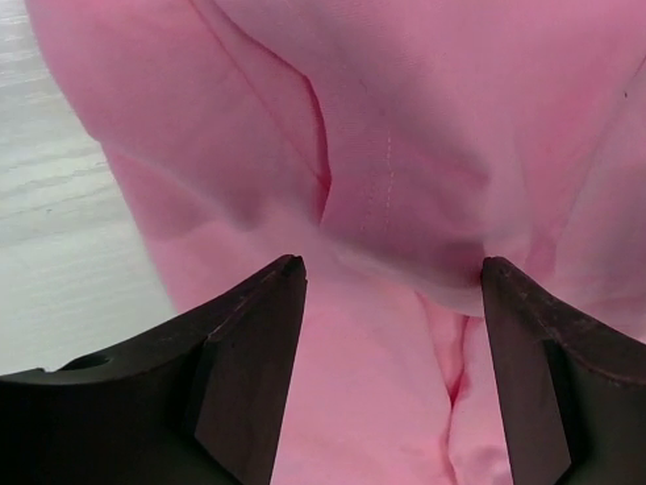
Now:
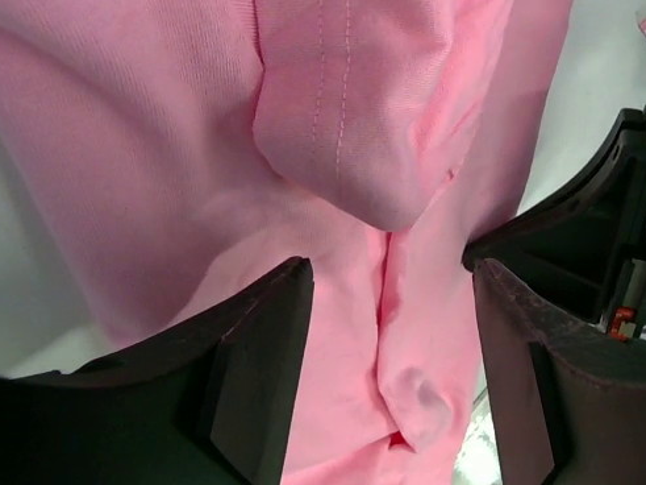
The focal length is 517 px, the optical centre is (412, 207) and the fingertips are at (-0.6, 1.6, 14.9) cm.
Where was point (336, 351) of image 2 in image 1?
[402, 407]
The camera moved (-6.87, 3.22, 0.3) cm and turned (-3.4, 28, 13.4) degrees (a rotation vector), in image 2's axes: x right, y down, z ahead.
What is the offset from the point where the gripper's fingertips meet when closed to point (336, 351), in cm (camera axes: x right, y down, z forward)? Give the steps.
Same point in image 1: (402, 407)
Lens distortion: small
With the camera's turn undone = (402, 407) rotated by (3.4, -28, -13.4) degrees = (182, 421)
Disparity in x = 182 - 336 = -154 px
Pixels from centre = 182 - 412 = -230 px
Depth = (focal length * move right - pixels from centre * move ahead) / disparity = (517 * (-6.87) - (-230) * 0.3) / (-154) = (-3551.79 - (-69)) / (-154) = -3482.79 / (-154) = 22.6 cm
Right of the camera = (x - centre x) * depth / focal length = (336 - 412) * 22.6 / 517 = -3.3 cm
Down from the camera = (y - centre y) * depth / focal length = (351 - 207) * 22.6 / 517 = 6.3 cm
Offset = (right, down, depth) - fingertips = (-3.3, 6.3, 22.6) - (-0.6, 1.6, 14.9) = (-2.7, 4.7, 7.7) cm
Between the fingers? no
